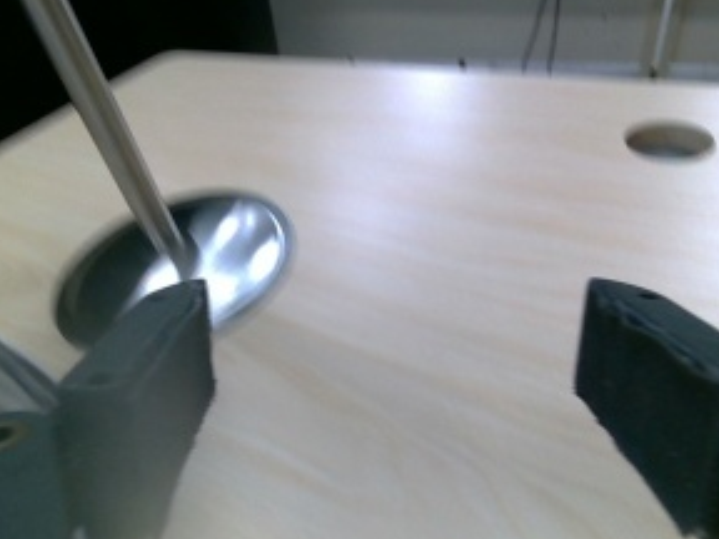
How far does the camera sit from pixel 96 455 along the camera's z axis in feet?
0.219

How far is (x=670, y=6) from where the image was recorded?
1.189 m

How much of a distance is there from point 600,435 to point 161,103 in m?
0.489

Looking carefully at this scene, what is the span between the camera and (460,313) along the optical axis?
0.850 feet

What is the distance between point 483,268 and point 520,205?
2.28 inches

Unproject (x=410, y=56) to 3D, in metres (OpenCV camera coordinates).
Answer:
(0.141, -0.594, 1.522)

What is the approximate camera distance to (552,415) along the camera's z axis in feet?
0.694

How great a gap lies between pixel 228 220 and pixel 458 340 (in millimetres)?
166

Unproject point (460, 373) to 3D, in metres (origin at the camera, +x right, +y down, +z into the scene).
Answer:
(0.043, 0.044, 0.233)

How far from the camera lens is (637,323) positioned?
8.4 cm

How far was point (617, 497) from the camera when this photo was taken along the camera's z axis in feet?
0.605

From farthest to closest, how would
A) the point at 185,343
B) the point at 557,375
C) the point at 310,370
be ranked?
the point at 310,370
the point at 557,375
the point at 185,343

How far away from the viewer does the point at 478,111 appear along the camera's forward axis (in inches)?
16.14

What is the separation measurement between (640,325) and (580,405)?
0.472ft

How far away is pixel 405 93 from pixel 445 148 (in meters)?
0.102

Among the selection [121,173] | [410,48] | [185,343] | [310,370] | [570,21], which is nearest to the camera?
[185,343]

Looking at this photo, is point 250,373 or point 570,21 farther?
point 570,21

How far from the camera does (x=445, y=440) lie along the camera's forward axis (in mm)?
210

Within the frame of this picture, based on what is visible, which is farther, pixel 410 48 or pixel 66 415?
pixel 410 48

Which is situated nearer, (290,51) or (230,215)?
(230,215)

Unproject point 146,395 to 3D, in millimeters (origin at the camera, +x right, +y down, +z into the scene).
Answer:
(-28, 17, 70)

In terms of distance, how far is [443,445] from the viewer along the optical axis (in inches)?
8.24

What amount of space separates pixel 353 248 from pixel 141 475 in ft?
0.804
